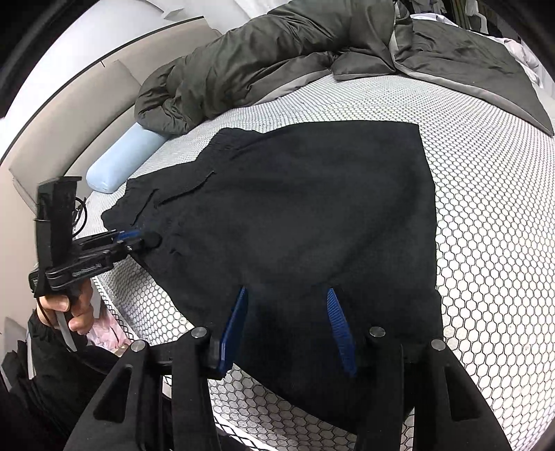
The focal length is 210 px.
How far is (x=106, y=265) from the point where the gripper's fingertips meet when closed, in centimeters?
19.7

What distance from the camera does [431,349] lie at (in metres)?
0.059

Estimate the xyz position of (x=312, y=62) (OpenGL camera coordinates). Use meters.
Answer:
(0.088, 0.611, -0.553)

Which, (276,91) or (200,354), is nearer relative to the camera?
(200,354)

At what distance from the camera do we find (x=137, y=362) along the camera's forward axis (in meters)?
0.052

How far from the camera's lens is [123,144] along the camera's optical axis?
2.067 feet

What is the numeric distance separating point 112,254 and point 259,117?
474 millimetres

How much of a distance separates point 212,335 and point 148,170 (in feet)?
2.386

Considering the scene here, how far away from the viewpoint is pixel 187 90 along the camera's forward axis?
1.783 ft

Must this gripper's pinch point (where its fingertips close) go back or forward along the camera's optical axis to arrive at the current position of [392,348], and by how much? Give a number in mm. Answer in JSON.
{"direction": "back", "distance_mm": 67}

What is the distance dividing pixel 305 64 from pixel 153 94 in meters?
0.673

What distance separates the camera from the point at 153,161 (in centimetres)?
63.0

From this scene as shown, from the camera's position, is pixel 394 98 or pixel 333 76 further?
pixel 333 76

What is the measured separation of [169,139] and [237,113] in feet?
1.235

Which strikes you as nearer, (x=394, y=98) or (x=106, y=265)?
(x=106, y=265)

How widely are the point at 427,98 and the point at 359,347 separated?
507 mm

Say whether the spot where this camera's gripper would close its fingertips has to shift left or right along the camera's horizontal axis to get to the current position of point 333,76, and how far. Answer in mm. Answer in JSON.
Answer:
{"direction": "right", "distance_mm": 143}

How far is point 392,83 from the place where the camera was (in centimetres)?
40.4

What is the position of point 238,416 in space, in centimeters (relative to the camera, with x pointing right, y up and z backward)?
(-4.3, -15.8, -13.7)

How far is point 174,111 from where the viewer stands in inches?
25.08

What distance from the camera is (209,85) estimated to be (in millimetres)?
529

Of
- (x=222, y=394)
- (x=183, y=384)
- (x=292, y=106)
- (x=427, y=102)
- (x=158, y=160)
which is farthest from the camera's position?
(x=158, y=160)

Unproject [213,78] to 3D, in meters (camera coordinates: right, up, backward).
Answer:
(-0.235, 0.516, -0.514)

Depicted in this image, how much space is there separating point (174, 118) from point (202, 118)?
12.1 cm

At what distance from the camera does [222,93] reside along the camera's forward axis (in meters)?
0.565

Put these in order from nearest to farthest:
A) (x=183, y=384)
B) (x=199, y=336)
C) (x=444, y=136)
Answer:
(x=183, y=384), (x=199, y=336), (x=444, y=136)

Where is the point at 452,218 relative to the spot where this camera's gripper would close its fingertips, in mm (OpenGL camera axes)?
(157, 55, -29)
